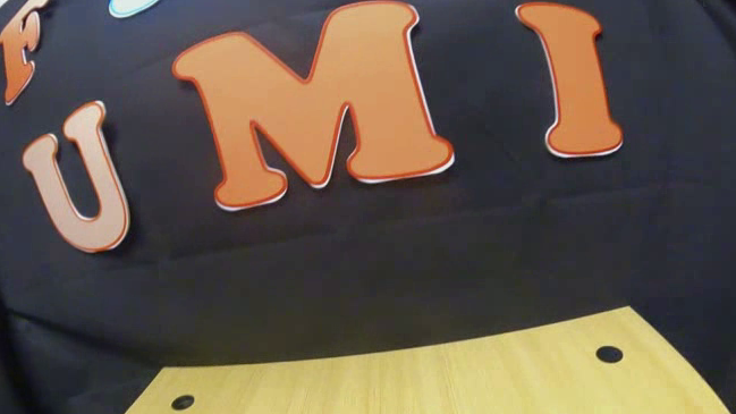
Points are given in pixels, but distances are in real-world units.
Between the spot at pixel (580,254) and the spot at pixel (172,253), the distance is 70.2 centimeters.
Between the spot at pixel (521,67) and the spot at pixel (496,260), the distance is 34.2 centimeters.
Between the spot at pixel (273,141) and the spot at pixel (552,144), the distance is 40.5 centimeters.
